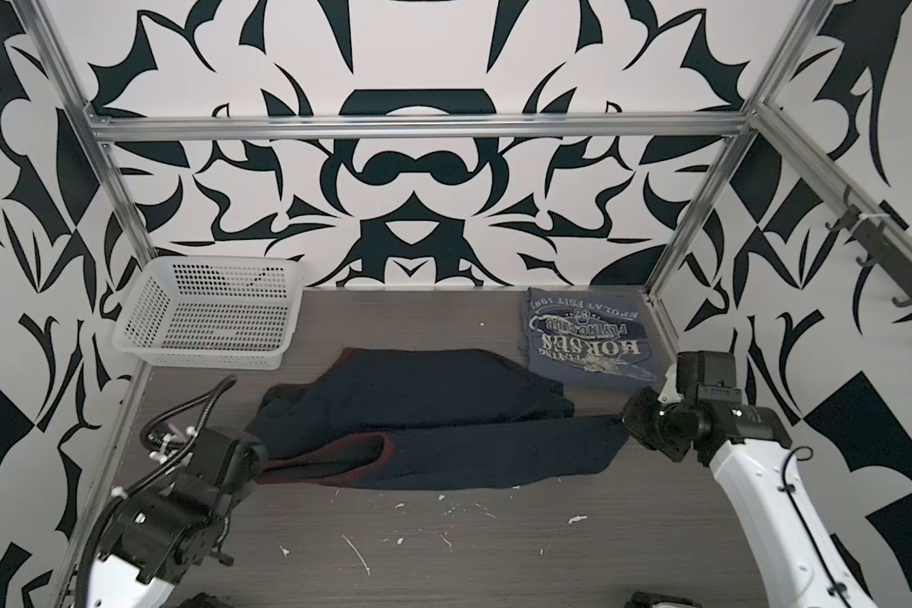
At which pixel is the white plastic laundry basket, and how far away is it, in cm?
(195, 310), 118.8 cm
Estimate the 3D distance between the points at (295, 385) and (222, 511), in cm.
50.1
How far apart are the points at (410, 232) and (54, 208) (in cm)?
68.3
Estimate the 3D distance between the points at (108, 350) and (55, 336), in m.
0.134
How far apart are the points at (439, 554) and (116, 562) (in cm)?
53.4
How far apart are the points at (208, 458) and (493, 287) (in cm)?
89.5
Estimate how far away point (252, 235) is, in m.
1.156
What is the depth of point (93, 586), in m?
0.452
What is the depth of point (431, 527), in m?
0.878
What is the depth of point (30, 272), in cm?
82.1
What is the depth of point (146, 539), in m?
0.472
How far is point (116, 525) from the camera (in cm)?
48.3
